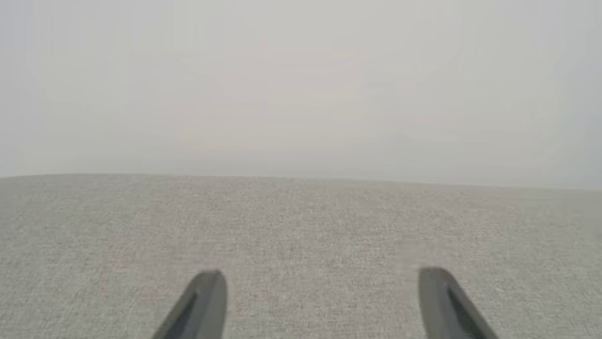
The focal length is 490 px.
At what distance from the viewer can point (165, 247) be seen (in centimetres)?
31.6

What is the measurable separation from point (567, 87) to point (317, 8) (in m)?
0.329

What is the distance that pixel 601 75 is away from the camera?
592mm

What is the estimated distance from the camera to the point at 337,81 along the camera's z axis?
0.588m

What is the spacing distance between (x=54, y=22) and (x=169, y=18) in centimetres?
12.3

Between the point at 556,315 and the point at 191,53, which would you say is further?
the point at 191,53

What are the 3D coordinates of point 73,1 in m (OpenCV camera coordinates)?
(-0.240, -0.178, 0.538)

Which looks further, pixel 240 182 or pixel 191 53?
pixel 191 53

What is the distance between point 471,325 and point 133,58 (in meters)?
0.555

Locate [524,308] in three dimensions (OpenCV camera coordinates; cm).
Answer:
(12.4, 7.7, 25.8)

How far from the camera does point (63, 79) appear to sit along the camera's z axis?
577mm

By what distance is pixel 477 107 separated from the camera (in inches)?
23.98

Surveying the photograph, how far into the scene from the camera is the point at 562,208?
34.4 cm

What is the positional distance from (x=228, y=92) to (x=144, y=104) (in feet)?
0.331

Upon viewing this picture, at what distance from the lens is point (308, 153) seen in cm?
63.2

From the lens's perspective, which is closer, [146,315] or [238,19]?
[146,315]

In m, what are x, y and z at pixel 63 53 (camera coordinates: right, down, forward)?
(-0.264, -0.129, 0.563)

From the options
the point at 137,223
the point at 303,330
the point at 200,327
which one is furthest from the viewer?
the point at 137,223

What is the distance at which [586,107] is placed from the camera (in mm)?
613

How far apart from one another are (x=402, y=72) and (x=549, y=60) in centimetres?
18.2

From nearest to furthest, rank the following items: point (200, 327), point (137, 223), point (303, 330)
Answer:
1. point (200, 327)
2. point (303, 330)
3. point (137, 223)

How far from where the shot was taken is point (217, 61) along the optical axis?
22.60 inches

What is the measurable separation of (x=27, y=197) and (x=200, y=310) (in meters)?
0.358
